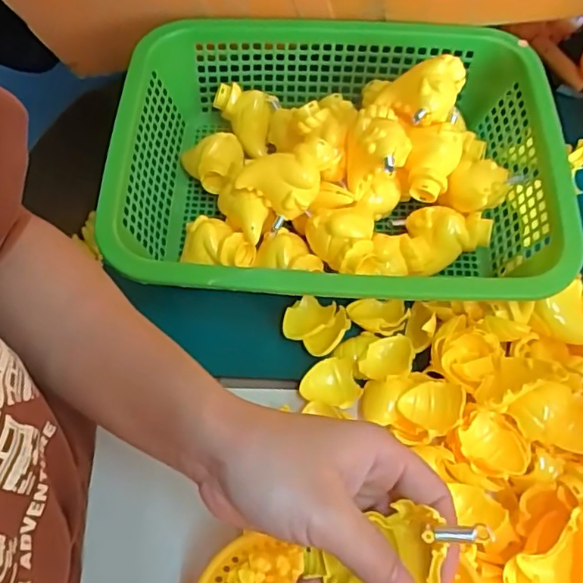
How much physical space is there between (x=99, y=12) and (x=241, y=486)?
0.45m

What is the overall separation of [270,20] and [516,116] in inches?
9.28

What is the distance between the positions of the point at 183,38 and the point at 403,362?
345 mm

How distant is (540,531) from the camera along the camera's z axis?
38.5 cm

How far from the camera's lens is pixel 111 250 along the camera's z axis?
1.305ft

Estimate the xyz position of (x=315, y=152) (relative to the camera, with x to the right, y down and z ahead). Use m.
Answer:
(0.018, -0.107, 0.435)

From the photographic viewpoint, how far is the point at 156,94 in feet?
1.60

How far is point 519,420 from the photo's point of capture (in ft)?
1.32

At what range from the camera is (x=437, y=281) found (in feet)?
1.30

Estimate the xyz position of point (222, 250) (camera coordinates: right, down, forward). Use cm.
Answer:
(-5.6, -3.4, 45.6)

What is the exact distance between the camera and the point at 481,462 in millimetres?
384

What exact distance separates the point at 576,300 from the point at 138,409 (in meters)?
0.34

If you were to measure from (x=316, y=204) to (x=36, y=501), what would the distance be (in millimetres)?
288

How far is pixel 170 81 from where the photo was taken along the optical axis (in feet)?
1.75

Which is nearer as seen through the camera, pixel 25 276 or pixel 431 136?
pixel 25 276

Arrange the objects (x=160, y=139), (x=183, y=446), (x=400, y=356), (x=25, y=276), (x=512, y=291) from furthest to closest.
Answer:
(x=160, y=139), (x=400, y=356), (x=512, y=291), (x=25, y=276), (x=183, y=446)

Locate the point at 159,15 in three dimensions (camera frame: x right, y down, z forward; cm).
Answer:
(-11.9, -25.0, 50.0)

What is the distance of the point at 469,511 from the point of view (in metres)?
0.39

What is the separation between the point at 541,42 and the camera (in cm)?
58.2

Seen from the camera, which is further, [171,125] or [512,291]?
[171,125]

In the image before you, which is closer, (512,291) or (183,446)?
(183,446)

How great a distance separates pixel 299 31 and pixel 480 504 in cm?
40.9

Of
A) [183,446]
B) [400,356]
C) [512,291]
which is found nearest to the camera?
[183,446]
